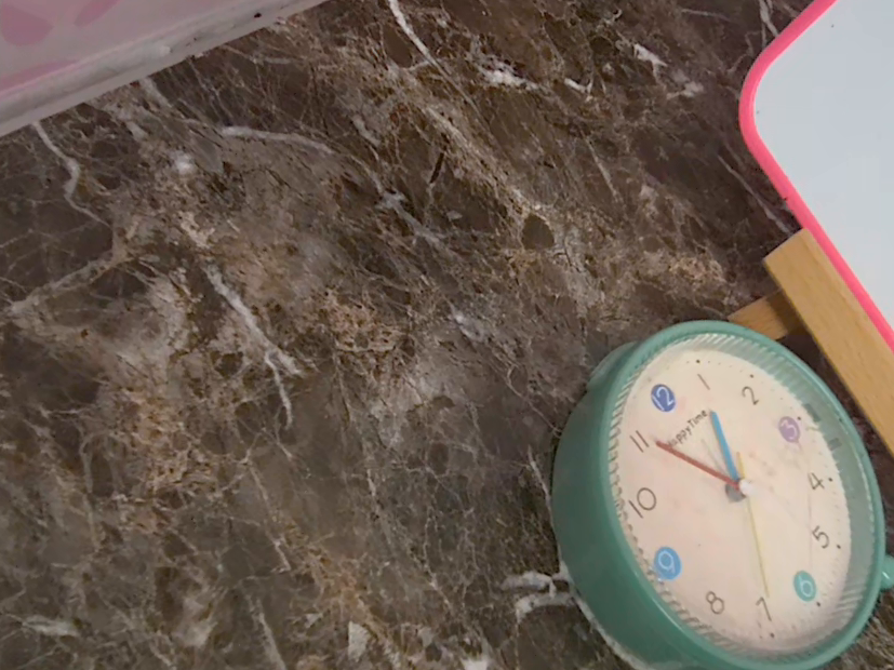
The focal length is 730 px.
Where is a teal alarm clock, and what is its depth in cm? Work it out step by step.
Location: (719, 522)
Edge pixels: (575, 409), (869, 615)
Size in pixels = √((869 − 575)² + (615 − 409)²) = 359 px
Actual size ≈ 12.4 cm
Depth = focal length × actual size ÷ size in pixels = 730 × 12.4 ÷ 359 = 25.2 cm
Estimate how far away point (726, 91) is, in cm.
38.8
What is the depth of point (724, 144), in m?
0.373
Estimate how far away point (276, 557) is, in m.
0.229
